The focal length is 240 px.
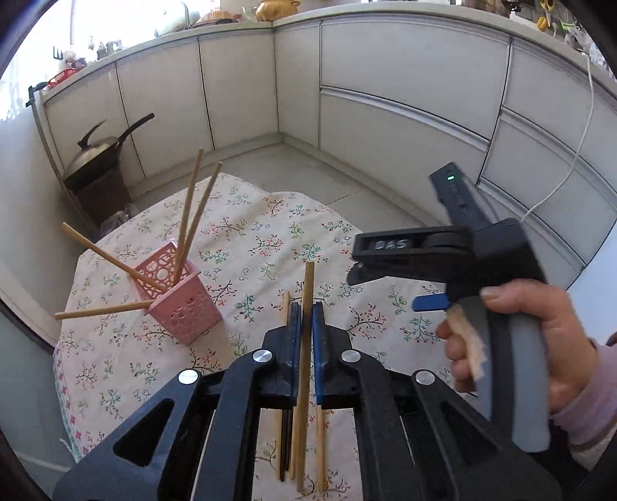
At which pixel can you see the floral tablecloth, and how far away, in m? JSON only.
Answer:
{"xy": [262, 239], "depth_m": 0.396}

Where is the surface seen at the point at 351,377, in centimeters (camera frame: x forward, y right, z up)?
(7.6, 1.5, -4.5)

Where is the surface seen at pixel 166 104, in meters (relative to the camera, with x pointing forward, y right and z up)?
(0.803, -0.668, 0.693)

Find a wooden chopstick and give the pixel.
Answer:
[307,285]

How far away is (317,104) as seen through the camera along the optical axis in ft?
3.032

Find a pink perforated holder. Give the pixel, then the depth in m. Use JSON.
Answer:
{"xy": [179, 296], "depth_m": 0.215}

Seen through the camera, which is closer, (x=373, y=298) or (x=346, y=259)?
(x=373, y=298)

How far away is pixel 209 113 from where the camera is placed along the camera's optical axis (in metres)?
0.980

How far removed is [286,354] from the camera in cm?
8.6

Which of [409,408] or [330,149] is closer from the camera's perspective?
[409,408]

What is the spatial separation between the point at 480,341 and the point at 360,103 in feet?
2.879

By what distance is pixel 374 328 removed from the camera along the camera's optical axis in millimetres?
284

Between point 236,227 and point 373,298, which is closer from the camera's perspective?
point 373,298

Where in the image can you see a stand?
[103, 194]

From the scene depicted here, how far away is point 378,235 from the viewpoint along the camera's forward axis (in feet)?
0.532

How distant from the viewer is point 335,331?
103 mm

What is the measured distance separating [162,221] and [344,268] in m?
0.376

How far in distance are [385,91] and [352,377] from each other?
2.737 ft

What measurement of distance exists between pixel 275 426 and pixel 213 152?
4.209ft

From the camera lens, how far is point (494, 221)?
11.2 cm

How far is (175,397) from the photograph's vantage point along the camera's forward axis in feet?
0.180
